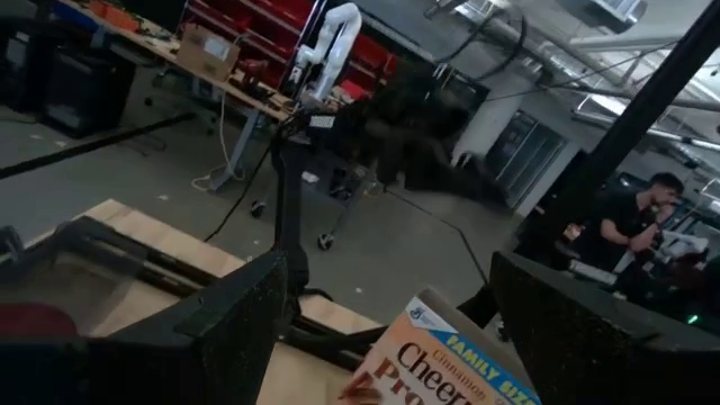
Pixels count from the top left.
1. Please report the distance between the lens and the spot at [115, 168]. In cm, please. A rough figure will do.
~249cm
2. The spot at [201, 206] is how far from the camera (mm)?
~2626mm
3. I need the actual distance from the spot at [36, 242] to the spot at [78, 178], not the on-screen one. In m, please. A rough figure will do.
~2.05m
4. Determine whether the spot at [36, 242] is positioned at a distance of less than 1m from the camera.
Yes
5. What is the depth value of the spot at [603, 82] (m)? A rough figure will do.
~4.54m
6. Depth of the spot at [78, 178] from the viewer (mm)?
~2208mm
